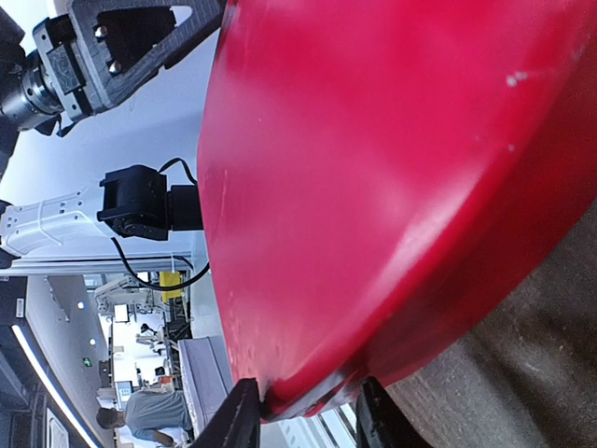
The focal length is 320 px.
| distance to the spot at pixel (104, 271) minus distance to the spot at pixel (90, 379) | -2.493 m |
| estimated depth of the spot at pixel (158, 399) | 2.025 m |
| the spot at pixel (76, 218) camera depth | 0.327 m |
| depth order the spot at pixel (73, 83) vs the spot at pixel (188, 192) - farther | The spot at pixel (188, 192) |
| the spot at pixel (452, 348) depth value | 0.107 m |
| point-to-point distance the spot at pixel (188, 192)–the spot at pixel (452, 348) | 0.367 m |
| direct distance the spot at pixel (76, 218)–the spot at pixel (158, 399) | 2.352 m |
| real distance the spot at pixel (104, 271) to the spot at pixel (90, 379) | 3.907 m |
